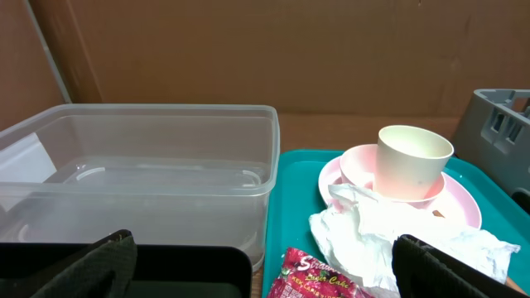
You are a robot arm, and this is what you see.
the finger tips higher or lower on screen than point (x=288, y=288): higher
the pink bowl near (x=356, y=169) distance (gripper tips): 32 centimetres
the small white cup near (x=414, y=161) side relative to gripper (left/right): right
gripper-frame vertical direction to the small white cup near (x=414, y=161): down
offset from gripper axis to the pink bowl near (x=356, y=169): right: 13 centimetres, down: 12 centimetres
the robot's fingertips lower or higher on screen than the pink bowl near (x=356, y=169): lower
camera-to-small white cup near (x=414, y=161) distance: 28 centimetres
